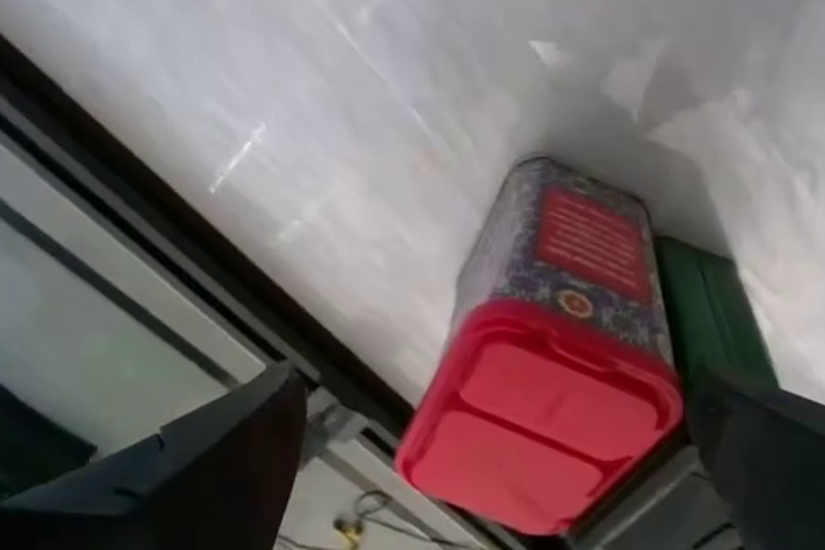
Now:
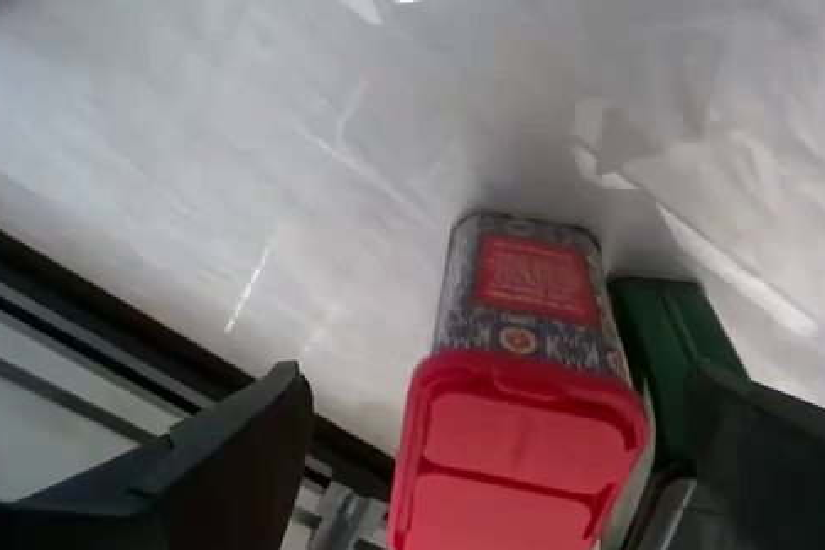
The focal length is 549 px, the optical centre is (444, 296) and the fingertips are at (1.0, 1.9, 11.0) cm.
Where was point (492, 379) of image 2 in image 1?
[547, 338]
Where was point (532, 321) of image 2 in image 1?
[590, 287]
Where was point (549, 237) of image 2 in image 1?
[608, 201]
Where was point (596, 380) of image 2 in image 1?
[645, 359]
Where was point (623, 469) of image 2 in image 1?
[645, 445]
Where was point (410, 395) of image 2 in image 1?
[459, 335]
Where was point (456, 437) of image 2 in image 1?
[495, 384]
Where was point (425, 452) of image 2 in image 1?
[461, 392]
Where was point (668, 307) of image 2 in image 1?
[707, 284]
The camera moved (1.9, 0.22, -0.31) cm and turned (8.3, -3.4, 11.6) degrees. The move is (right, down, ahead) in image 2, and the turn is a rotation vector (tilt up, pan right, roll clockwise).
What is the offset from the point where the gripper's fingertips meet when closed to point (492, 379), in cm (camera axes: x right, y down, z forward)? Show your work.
Same point in image 1: (547, 338)
Lens distortion: small
Corrected for the turn = (547, 338) rotated by (-8.3, 3.4, -11.6) degrees = (598, 394)
Parallax in x = 598 - 492 = 106 px
Pixels from centre = 598 - 444 = 154 px
Depth = (focal length * move right - pixels from centre * move ahead) / parallax = (549 * 1.9 - 154 * (-0.31)) / 106 = (1043.1 - (-47.74)) / 106 = 1090.84 / 106 = 10.3 cm
Right of the camera = (x - centre x) * depth / focal length = (492 - 444) * 10.3 / 549 = 0.9 cm
Down from the camera = (y - centre y) * depth / focal length = (379 - 296) * 10.3 / 549 = 1.6 cm
From the fingertips = (right, down, depth) - fingertips = (0.9, 1.6, 10.3) - (1.0, 1.9, 11.0) = (-0.1, -0.3, -0.7) cm
Between the fingers? yes
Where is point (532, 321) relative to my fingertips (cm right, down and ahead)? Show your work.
Same point in image 1: (590, 287)
Lens distortion: small
Corrected for the turn = (590, 287) rotated by (-8.3, 3.4, -11.6) degrees = (629, 334)
Parallax in x = 629 - 532 = 97 px
Pixels from centre = 629 - 444 = 185 px
Depth = (focal length * move right - pixels from centre * move ahead) / parallax = (549 * 1.9 - 185 * (-0.31)) / 97 = (1043.1 - (-57.35)) / 97 = 1100.45 / 97 = 11.3 cm
Right of the camera = (x - centre x) * depth / focal length = (532 - 444) * 11.3 / 549 = 1.8 cm
Down from the camera = (y - centre y) * depth / focal length = (321 - 296) * 11.3 / 549 = 0.5 cm
From the fingertips = (right, down, depth) - fingertips = (1.8, 0.5, 11.3) - (1.0, 1.9, 11.0) = (0.8, -1.4, 0.3) cm
Between the fingers? maybe
